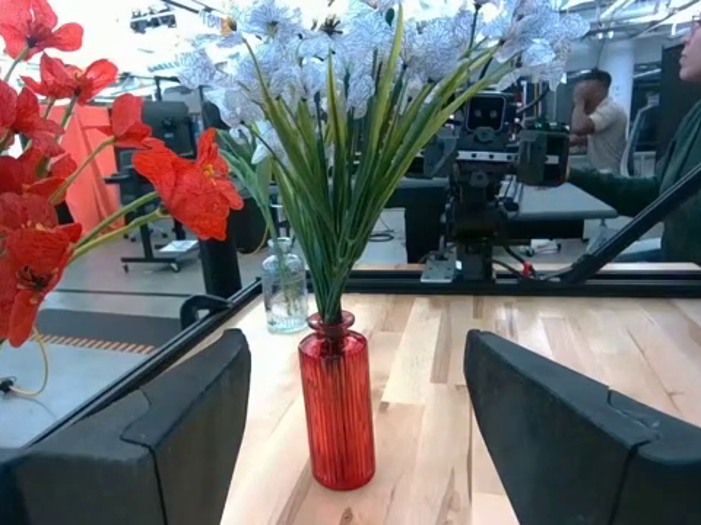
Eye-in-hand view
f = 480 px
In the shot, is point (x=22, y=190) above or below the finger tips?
In the shot, point (x=22, y=190) is above the finger tips.
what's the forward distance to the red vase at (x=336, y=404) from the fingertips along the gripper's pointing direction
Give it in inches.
The red vase at (x=336, y=404): 7.9 inches.
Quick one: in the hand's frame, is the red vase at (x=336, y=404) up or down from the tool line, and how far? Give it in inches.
Should be 6.3 inches down.
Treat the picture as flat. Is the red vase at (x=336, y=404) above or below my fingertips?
In the picture, the red vase at (x=336, y=404) is below the fingertips.
